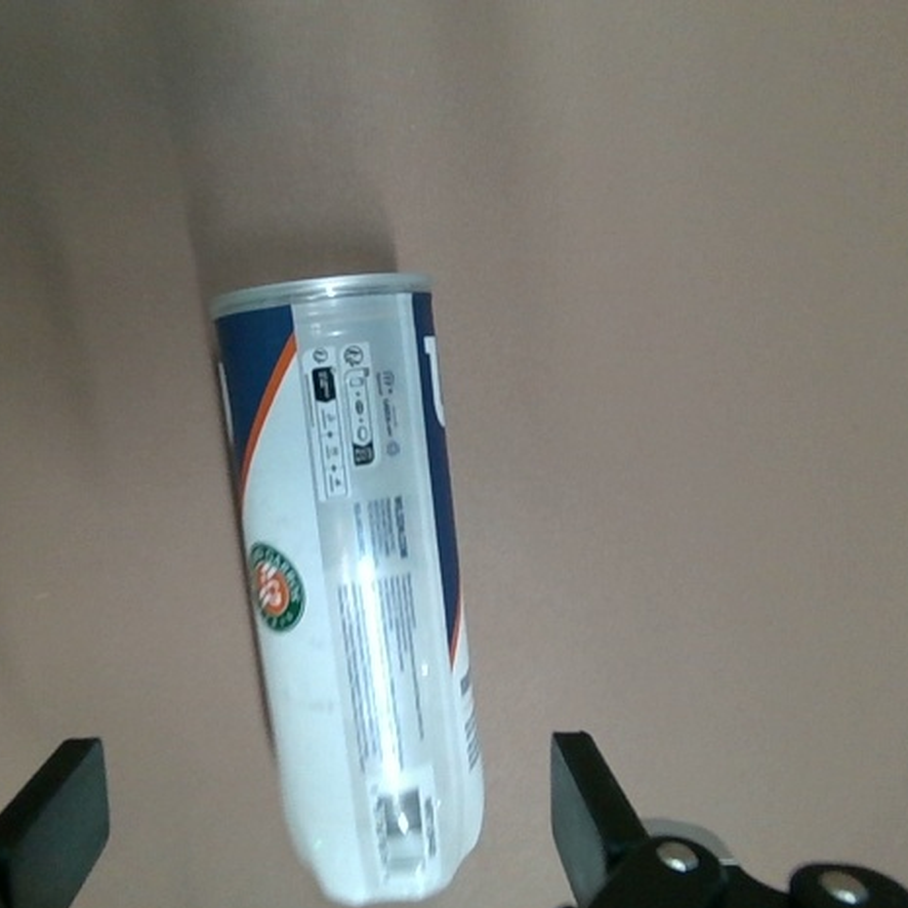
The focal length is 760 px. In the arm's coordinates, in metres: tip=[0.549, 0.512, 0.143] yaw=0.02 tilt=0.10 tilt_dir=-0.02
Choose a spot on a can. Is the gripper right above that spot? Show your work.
Can: pixel (352, 608)
Where the gripper would land: (317, 621)
Error right in the picture ≈ 0.011 m
Error up in the picture ≈ 0.005 m
Picture right, in the arm's axes = (cos(yaw), sin(yaw)) = (cos(0.02), sin(0.02)) = (1.000, 0.020)
Picture up, in the arm's axes = (-sin(yaw), cos(yaw)) = (-0.020, 1.000)
Move = error right × picture right + error up × picture up = 0.011 × (1.000, 0.020) + 0.005 × (-0.020, 1.000) = (0.011, 0.005) m
New position = tip + move = (0.549, 0.512) + (0.011, 0.005) = (0.560, 0.517) m
Distance to move = √(0.011² + 0.005²) = 0.012 m
Lined up (within 0.02 m)? 0.012 < 0.02, so yes
